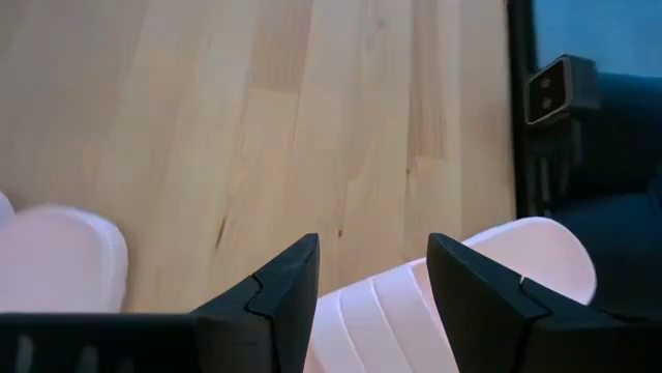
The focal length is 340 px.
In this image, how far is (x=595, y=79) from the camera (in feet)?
0.804

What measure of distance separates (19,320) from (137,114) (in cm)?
26.2

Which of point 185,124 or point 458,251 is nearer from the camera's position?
point 458,251

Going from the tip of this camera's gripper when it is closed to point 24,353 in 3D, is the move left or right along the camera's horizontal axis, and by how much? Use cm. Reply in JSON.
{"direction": "left", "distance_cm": 4.3}

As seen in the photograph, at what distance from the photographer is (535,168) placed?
0.920 ft

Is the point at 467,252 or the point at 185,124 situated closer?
the point at 467,252

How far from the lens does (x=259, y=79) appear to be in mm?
275

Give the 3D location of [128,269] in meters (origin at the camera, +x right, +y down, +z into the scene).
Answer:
(-0.141, 0.055, 0.229)

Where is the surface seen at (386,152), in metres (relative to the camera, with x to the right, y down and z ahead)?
(0.042, -0.030, 0.271)

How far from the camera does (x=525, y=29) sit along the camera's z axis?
0.318 metres

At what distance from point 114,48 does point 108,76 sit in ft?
0.084

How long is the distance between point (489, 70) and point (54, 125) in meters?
0.361

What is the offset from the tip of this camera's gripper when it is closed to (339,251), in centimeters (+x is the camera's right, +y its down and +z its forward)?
(-0.6, 2.6, 13.8)

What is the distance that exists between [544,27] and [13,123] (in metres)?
0.462

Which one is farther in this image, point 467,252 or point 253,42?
point 253,42

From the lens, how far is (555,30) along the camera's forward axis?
32.6cm

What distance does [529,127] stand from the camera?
0.924ft

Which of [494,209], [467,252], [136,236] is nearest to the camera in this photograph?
[467,252]

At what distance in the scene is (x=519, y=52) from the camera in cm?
31.0

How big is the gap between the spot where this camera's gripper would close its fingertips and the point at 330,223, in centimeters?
14.3

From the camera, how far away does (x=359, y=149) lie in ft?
0.884

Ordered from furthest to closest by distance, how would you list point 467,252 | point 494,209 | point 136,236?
point 494,209
point 136,236
point 467,252

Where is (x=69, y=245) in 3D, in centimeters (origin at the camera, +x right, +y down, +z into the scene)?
(-16.4, 3.4, 20.5)

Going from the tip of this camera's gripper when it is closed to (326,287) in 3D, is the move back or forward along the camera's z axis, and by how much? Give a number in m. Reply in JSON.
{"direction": "forward", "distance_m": 0.130}

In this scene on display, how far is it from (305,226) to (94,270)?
0.137 m

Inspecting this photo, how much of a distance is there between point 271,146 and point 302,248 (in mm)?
183

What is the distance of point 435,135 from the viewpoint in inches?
11.05
